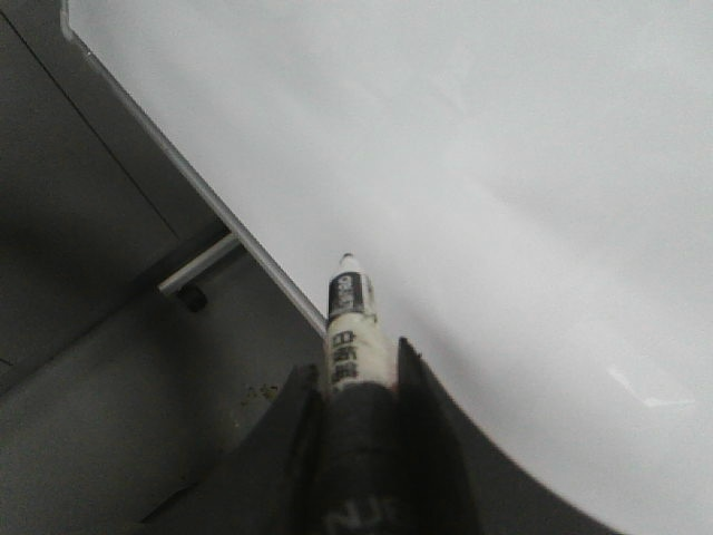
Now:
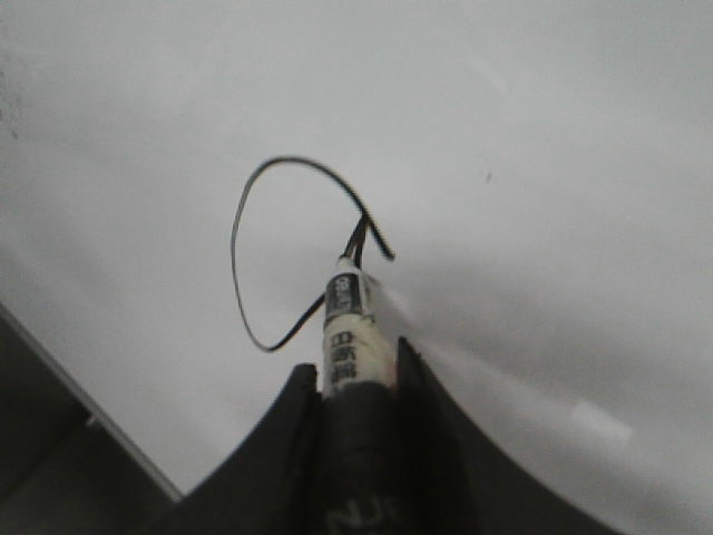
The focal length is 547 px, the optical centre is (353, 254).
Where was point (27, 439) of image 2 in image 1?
[110, 292]
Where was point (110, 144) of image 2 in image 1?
out of view
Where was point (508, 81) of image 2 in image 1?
out of view
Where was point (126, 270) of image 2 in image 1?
[321, 75]
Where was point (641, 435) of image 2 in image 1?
out of view
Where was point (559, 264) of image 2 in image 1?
out of view
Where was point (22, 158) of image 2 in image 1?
out of view
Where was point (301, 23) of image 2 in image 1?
out of view
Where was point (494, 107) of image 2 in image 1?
out of view
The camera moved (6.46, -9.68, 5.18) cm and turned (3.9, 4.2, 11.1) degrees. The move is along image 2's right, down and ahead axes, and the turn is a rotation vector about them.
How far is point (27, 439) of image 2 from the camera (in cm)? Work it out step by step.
Same point in image 1: (110, 292)
Lens distortion: small
Without the rotation = (110, 292) rotated by (-3.9, -4.2, -11.1) degrees = (74, 384)
Disparity in y = 384 − 439 = -55 px
Pixels from centre = 384 − 254 = 130 px
Depth = (focal length × move down − pixels from centre × move ahead) ÷ disparity = (547 × (-9.68) − 130 × 5.18) ÷ (-55) = (-5294.96 − 673.4) ÷ (-55) = -5968.36 ÷ (-55) = 108.5 cm
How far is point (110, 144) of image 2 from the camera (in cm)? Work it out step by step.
Same point in image 1: out of view, so can't triangulate
Depth by eye ≈ 28.7 cm
